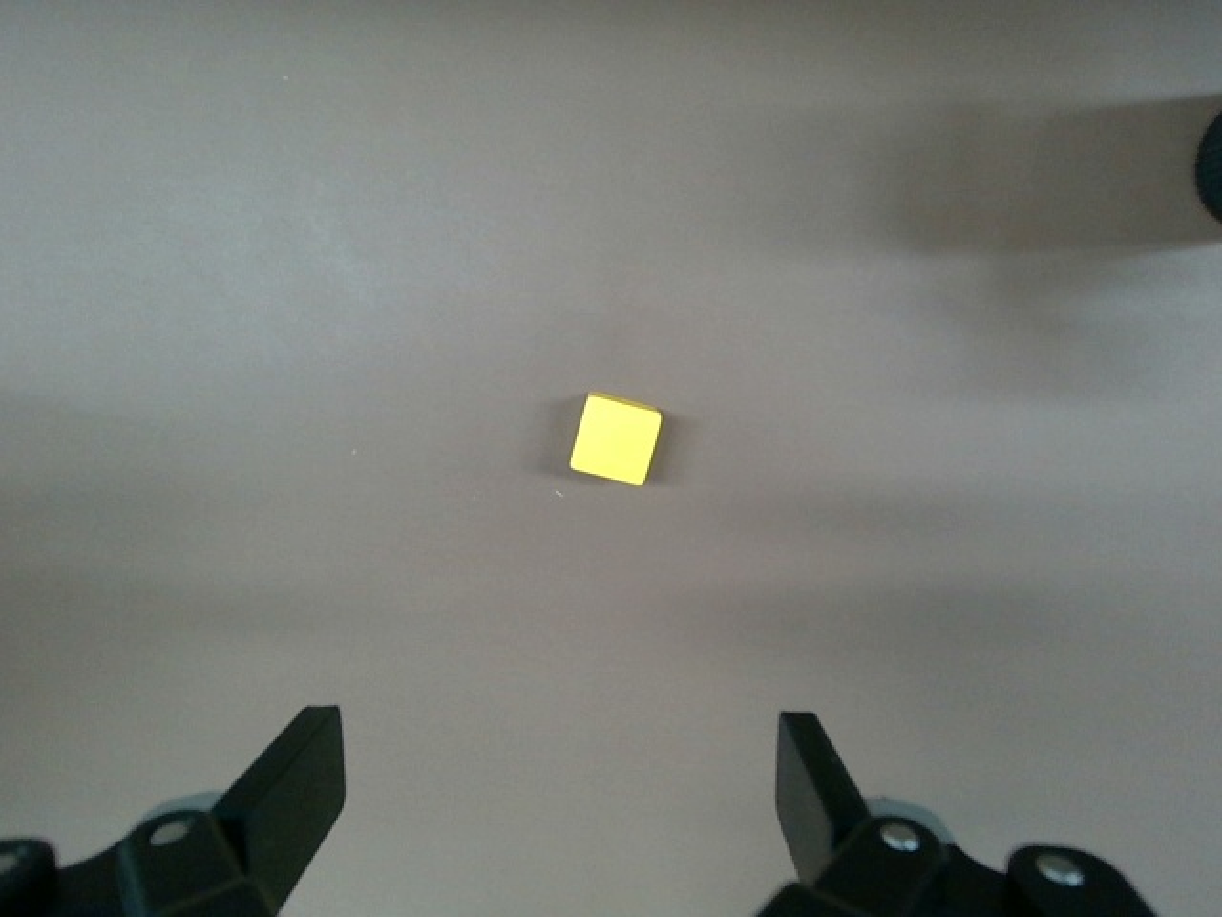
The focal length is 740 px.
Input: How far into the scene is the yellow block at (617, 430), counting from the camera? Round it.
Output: about 48cm
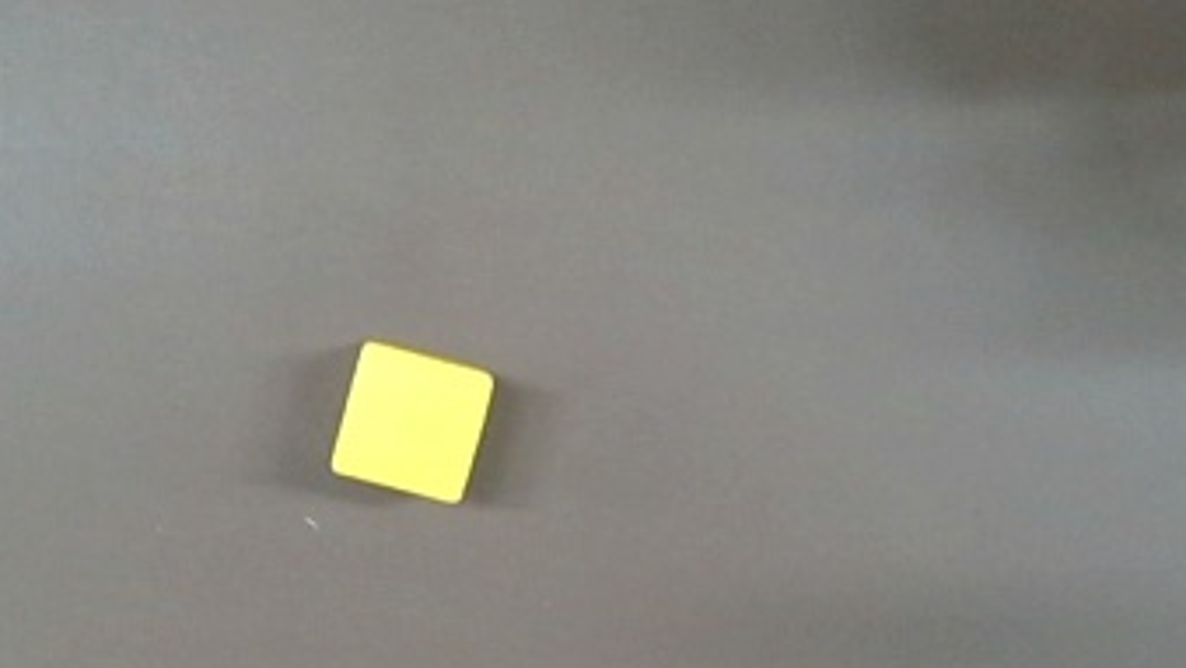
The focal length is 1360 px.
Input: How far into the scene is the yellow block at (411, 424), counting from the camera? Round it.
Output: about 50cm
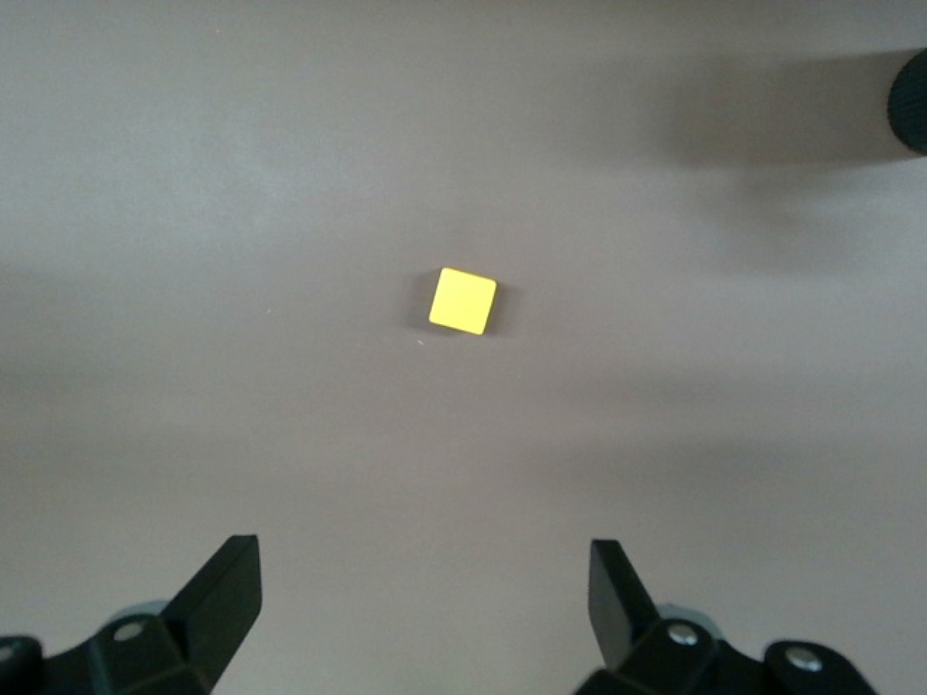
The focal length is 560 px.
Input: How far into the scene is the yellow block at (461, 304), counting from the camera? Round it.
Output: about 50cm
